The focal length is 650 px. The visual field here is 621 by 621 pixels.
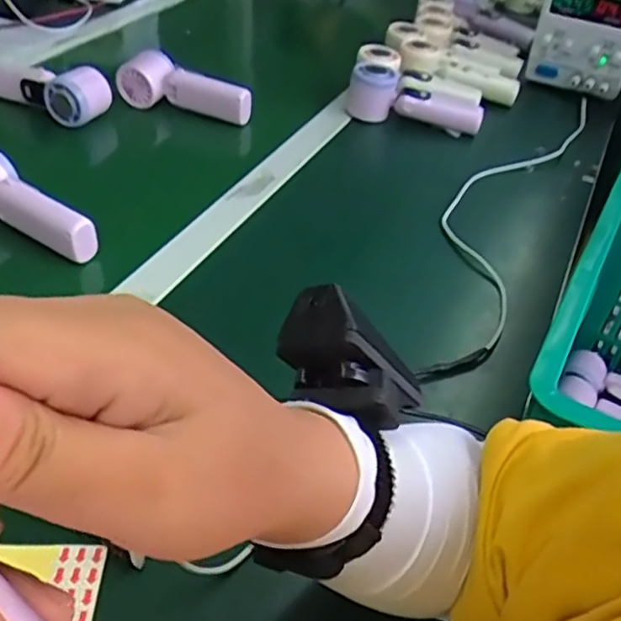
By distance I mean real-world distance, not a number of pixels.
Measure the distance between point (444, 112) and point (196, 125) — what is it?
313 mm

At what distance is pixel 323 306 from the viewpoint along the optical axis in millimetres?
242

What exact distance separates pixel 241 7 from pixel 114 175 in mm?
810

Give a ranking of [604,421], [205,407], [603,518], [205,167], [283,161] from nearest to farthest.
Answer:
[205,407] < [603,518] < [604,421] < [283,161] < [205,167]

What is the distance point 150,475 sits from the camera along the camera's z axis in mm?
139

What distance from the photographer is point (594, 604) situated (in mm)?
231

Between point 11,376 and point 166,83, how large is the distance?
75.1cm

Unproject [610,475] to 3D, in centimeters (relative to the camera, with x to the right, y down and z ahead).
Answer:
(11.1, 6.1, 24.1)

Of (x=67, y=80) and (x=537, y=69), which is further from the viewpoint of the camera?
(x=537, y=69)

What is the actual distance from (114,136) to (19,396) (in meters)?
0.758

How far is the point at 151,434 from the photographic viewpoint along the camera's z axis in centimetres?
14.4

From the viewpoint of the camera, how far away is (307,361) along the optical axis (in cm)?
24.3

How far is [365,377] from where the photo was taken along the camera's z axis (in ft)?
0.779

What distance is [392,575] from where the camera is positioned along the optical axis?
27.0 centimetres

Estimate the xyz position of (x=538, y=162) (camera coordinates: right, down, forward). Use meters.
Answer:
(0.254, -0.165, 0.726)

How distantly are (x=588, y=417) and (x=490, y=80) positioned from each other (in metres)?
0.594

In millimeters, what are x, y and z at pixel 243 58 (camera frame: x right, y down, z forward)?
(-146, -551, 1421)

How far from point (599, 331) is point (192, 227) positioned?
1.813 ft

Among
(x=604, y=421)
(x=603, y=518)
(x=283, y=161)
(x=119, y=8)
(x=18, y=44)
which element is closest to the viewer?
(x=603, y=518)

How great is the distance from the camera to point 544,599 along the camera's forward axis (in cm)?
25.2

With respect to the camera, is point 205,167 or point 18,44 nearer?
point 205,167

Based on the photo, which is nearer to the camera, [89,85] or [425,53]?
[89,85]

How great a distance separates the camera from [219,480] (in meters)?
0.145
